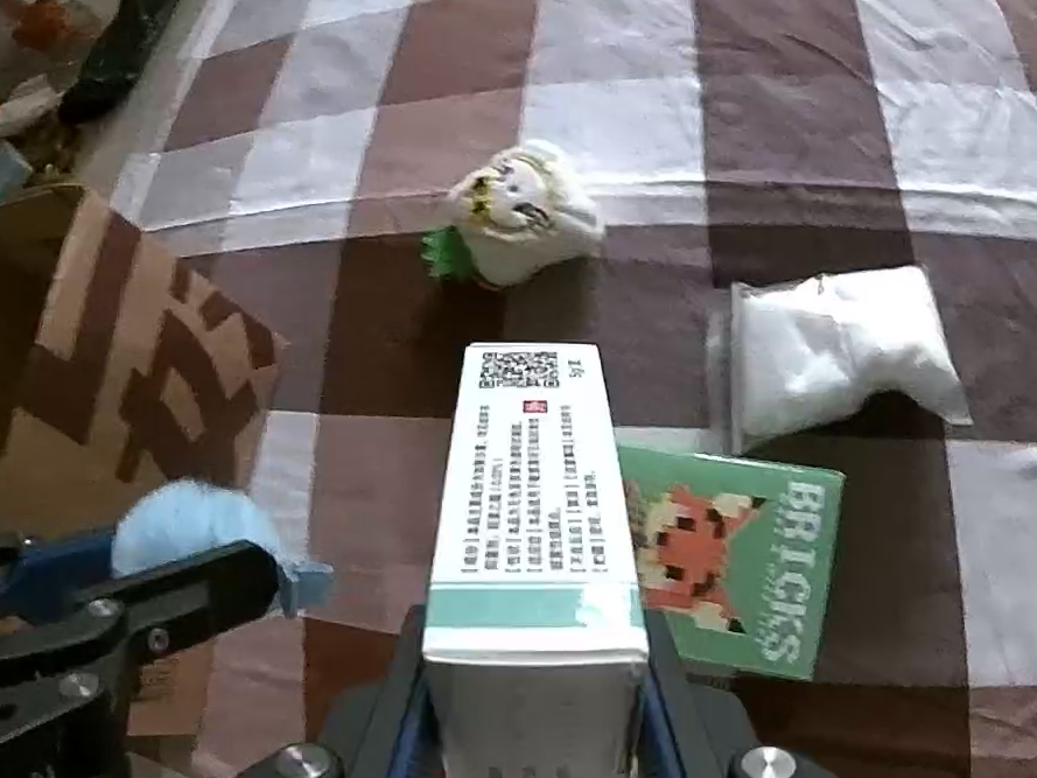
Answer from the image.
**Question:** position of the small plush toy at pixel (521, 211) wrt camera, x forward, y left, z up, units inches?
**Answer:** (12.6, 0.1, 4.1)

